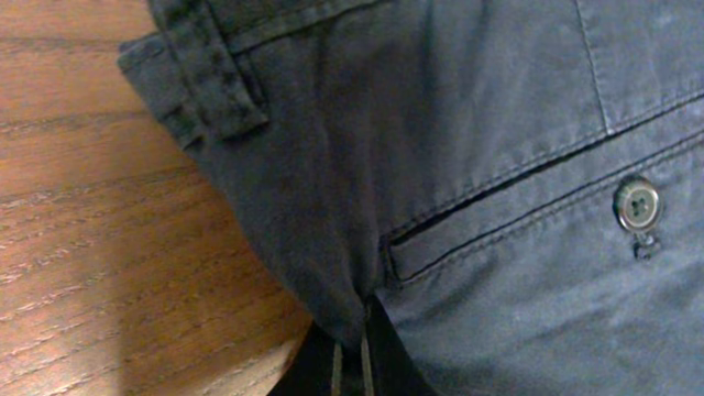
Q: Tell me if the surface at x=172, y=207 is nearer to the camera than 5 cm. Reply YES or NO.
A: NO
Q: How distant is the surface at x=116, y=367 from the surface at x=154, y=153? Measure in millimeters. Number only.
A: 52
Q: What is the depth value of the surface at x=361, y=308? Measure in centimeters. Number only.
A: 8.9
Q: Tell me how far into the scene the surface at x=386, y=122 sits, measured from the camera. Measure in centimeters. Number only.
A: 11.0
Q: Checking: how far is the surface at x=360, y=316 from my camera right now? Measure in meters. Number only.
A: 0.084
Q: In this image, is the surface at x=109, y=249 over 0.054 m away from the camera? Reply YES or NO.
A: YES
